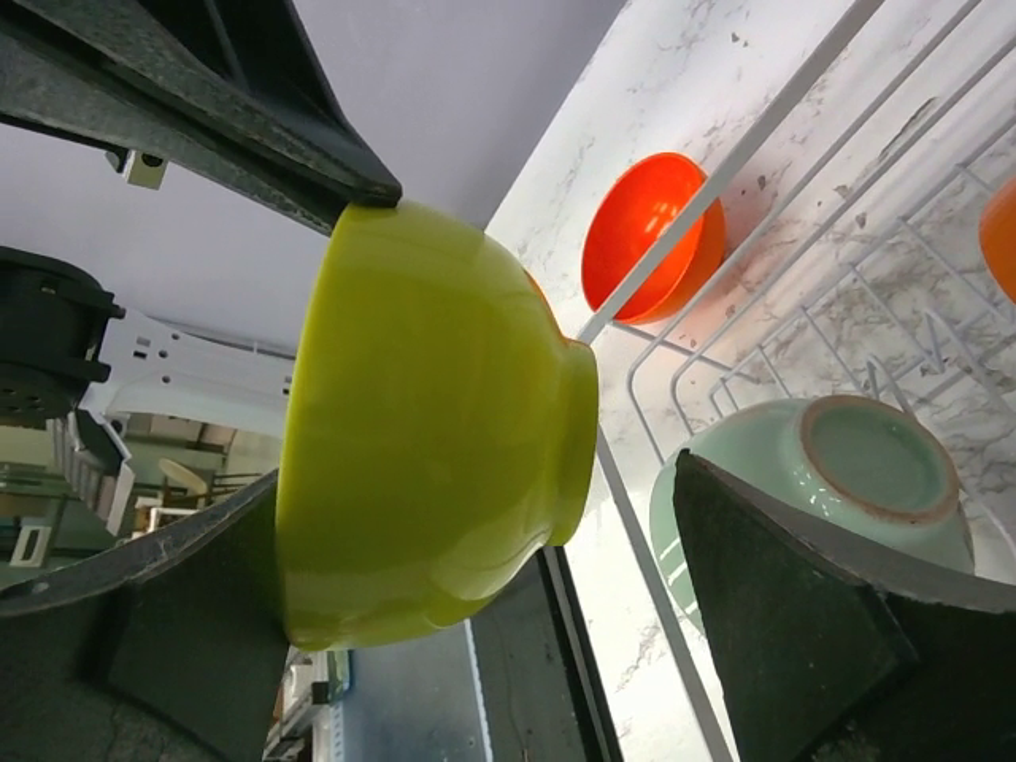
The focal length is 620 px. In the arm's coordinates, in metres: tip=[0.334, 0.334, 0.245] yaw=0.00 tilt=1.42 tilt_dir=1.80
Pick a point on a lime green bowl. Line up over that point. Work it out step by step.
Lime green bowl: pixel (438, 445)
Spot straight below the gripper: (938, 551)
Gap right in the picture ≈ 0.025 m (measured in the arm's xy plane; from this camera angle, the point appears left of the landing spot)
Gap up in the picture ≈ -0.007 m (measured in the arm's xy plane; from this camera angle, the point appears above the landing spot)
Picture right, in the arm's axes = (cos(yaw), sin(yaw)) = (cos(0.00), sin(0.00)) = (1.000, 0.000)
Picture up, in the arm's axes = (-sin(yaw), cos(yaw)) = (0.000, 1.000)
Move = gap right × picture right + gap up × picture up = 0.025 × (1.000, 0.000) + (-0.007) × (0.000, 1.000) = (0.025, -0.007) m
Target = tip + move = (0.334, 0.334) + (0.025, -0.007) = (0.359, 0.327) m
Distance to move = √(0.025² + (-0.007)²) = 0.026 m
Already lined up (within 0.02 m)? 0.026 ≥ 0.02, so no
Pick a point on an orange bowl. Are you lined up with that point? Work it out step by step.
Orange bowl: pixel (651, 194)
Spot straight below the gripper: (938, 551)
Gap right in the picture ≈ -0.091 m
Gap up in the picture ≈ 0.245 m
Picture right, in the arm's axes = (cos(yaw), sin(yaw)) = (cos(0.00), sin(0.00)) = (1.000, 0.000)
Picture up, in the arm's axes = (-sin(yaw), cos(yaw)) = (0.000, 1.000)
Move = gap right × picture right + gap up × picture up = -0.091 × (1.000, 0.000) + 0.245 × (0.000, 1.000) = (-0.091, 0.245) m
Target = tip + move = (0.334, 0.334) + (-0.091, 0.245) = (0.243, 0.579) m
Distance to move = √((-0.091)² + 0.245²) = 0.261 m
Lined up (within 0.02 m)? 0.261 ≥ 0.02, so no
